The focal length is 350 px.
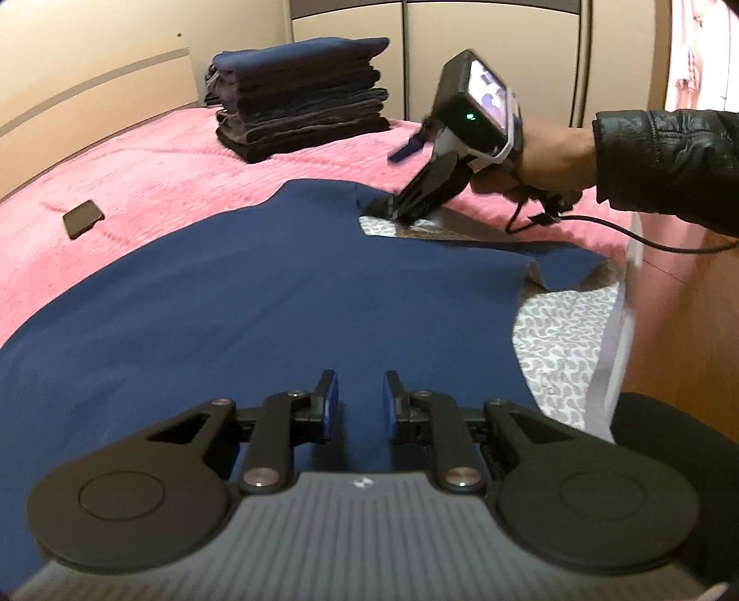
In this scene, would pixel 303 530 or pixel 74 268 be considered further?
pixel 74 268

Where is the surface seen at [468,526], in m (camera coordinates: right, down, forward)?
(0.018, 0.041, 0.047)

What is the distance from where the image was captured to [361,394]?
0.590 feet

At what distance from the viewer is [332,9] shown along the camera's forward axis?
1398 mm

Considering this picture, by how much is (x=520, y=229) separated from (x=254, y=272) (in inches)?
10.50

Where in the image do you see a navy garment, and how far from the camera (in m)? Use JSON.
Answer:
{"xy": [276, 315], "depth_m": 0.238}

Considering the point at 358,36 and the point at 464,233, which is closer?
the point at 464,233

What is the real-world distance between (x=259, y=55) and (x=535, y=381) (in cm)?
65.0

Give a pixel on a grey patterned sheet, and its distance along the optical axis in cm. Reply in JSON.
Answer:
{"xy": [563, 347], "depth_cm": 19.6}

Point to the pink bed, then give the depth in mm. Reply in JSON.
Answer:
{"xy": [161, 175], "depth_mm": 558}

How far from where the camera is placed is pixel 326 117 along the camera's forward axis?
0.602 metres

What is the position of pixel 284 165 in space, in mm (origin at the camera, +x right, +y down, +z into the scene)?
(-129, -204, 521)

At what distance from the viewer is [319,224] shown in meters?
0.337

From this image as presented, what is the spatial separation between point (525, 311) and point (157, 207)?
50.1 cm

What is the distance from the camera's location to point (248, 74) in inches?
19.39

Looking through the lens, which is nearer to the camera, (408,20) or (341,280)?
(341,280)

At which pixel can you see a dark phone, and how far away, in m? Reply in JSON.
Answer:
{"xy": [83, 217], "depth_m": 0.451}

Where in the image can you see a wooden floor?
(683, 333)

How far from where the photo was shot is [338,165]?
50.5cm

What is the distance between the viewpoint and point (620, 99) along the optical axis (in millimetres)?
820

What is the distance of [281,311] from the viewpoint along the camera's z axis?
0.240 metres

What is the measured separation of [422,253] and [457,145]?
97 millimetres
